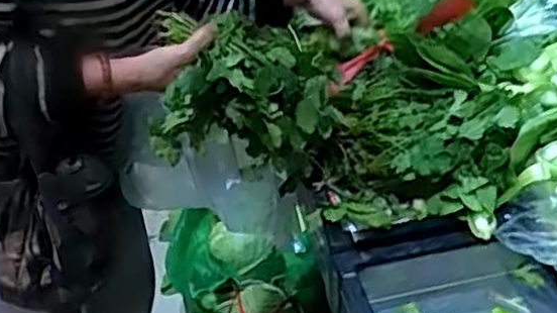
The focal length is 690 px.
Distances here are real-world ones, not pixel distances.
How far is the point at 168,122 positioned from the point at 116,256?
200 millimetres

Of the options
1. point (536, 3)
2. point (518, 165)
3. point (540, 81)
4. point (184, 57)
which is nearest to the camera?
point (184, 57)

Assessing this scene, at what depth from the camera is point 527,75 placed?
1.018 metres

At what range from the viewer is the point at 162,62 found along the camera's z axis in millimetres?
815

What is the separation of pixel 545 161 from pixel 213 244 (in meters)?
1.076

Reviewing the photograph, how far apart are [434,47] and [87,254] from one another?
551 millimetres

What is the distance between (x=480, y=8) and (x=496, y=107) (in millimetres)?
199

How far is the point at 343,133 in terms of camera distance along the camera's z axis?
1044mm

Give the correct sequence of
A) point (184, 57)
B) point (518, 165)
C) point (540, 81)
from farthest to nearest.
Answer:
point (540, 81) > point (518, 165) > point (184, 57)

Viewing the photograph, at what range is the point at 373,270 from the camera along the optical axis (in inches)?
34.33

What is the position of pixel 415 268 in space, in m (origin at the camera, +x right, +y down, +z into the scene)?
(0.173, 0.141, 0.889)

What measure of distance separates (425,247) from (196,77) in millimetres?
366

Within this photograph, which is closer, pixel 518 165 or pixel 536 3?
pixel 518 165

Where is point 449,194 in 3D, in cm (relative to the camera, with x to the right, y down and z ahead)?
(22.6, 5.0, 92.4)

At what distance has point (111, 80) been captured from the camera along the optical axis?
2.681ft

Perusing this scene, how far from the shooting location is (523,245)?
813mm

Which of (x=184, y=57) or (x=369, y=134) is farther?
(x=369, y=134)

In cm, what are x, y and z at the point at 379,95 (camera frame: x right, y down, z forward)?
(14.0, -8.5, 95.8)

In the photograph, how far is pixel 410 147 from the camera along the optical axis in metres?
0.923

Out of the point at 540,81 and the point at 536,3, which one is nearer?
the point at 540,81

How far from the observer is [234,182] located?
0.891 meters

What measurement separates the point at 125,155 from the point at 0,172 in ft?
0.586

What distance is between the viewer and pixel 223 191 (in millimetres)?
891
